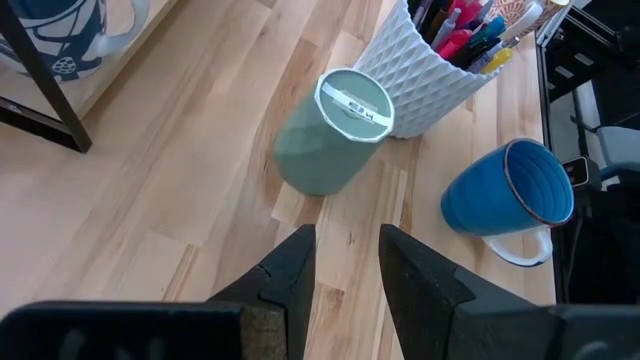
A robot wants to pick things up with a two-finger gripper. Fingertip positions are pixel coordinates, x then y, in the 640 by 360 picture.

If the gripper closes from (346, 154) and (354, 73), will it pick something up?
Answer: No

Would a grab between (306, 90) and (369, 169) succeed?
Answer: Yes

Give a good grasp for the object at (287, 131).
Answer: [[294, 96], [375, 161]]

